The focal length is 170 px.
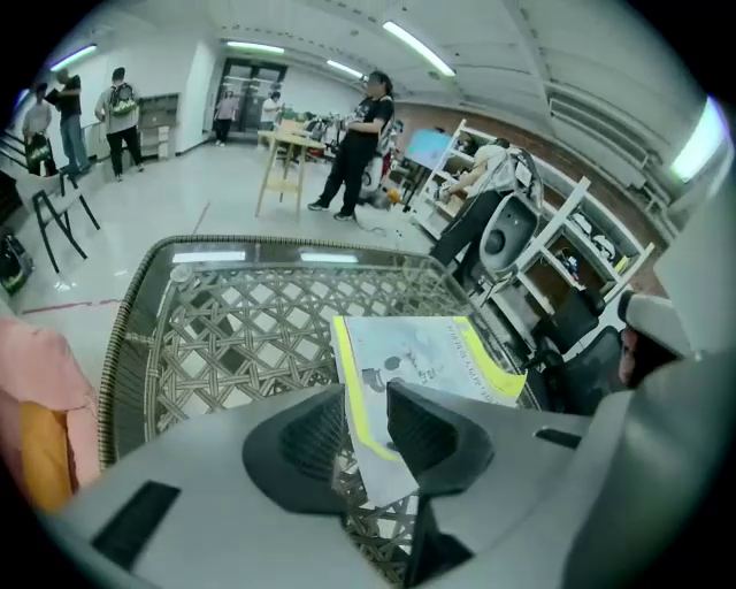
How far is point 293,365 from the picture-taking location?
0.605 ft

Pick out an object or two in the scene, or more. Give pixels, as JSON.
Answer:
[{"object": "book", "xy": [432, 357]}]

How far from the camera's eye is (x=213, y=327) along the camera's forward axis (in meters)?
0.171

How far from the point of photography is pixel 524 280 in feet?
5.717

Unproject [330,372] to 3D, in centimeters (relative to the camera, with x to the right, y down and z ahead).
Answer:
(-4.3, 9.1, 19.9)

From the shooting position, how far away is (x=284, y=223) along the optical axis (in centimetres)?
151.7

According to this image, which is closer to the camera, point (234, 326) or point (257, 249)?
point (234, 326)

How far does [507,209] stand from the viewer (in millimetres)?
804

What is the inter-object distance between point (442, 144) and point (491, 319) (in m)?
3.012

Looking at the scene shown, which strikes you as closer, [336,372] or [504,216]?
[336,372]

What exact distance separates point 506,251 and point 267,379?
128.8 centimetres

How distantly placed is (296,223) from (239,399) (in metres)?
1.768

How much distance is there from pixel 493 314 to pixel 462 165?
259.4cm

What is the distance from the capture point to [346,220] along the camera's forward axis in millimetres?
2070

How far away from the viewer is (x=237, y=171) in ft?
6.436

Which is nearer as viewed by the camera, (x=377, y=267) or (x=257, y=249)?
(x=257, y=249)

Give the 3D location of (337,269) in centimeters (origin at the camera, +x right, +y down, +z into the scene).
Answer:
(-5.3, -5.1, 31.9)

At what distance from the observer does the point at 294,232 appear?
148.6 centimetres
